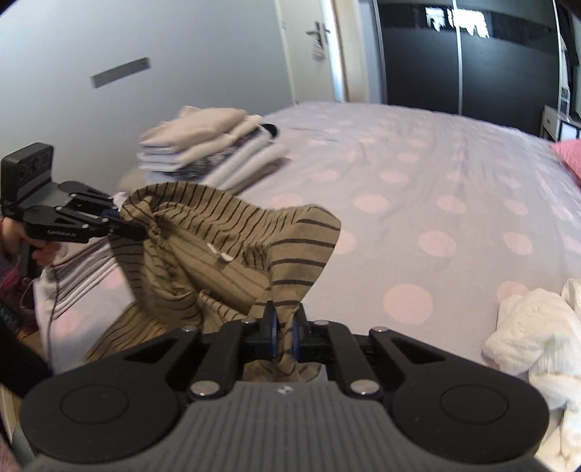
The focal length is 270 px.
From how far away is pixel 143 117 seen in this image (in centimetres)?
150.2

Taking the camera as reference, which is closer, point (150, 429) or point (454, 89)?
point (150, 429)

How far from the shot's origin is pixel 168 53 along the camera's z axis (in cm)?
142.2

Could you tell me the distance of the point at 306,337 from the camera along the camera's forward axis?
0.321ft

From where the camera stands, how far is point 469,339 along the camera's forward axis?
28.8cm

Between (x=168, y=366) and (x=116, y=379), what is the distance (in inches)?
0.58

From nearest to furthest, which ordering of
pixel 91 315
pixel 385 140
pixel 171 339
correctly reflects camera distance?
pixel 171 339, pixel 91 315, pixel 385 140

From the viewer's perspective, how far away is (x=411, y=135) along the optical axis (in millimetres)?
857

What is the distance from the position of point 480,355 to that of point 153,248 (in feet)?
1.335

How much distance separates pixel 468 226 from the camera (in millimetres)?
456

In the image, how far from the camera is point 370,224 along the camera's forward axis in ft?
1.640

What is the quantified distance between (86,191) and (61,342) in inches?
12.83

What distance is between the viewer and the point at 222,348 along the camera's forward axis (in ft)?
0.247

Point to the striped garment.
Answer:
(203, 232)

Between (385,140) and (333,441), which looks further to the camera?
(385,140)

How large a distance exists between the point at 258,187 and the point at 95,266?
43.7cm

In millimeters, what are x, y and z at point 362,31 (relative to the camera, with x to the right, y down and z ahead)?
(616, -1797, 1657)

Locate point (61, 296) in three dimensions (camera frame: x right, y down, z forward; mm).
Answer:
(-490, 99, 448)
